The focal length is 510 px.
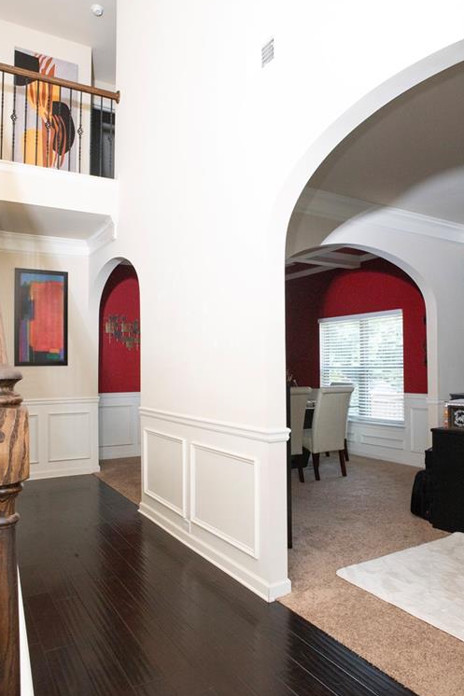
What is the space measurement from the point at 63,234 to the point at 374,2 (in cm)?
443

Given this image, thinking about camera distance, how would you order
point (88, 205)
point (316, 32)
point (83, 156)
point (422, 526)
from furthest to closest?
point (83, 156) > point (88, 205) > point (422, 526) > point (316, 32)

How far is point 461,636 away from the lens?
2.35 metres

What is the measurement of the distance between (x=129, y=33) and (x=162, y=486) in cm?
428

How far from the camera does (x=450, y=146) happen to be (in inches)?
153

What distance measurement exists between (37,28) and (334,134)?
18.0 ft

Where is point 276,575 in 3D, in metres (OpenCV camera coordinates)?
(0.24, 1.23, 2.77)

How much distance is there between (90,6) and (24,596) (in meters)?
6.02

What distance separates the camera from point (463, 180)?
14.8 ft

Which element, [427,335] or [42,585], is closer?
[42,585]

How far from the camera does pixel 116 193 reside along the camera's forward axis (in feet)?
16.8

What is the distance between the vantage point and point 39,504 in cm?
471

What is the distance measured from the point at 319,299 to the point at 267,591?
6.10 m

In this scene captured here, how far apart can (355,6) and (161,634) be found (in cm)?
298

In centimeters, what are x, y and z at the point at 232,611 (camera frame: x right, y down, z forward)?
(0, 135, 262)

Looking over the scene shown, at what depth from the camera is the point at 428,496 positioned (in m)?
4.10

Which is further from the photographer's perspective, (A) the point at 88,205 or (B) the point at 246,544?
(A) the point at 88,205

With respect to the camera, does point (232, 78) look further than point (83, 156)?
No

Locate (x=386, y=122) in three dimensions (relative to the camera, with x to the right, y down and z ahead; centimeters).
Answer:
(105, -152, 344)

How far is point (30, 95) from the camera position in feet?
20.0

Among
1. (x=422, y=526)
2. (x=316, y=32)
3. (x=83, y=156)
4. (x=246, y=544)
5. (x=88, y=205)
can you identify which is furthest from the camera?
(x=83, y=156)

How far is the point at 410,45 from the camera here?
1.97 meters

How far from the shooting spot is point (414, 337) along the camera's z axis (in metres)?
6.69
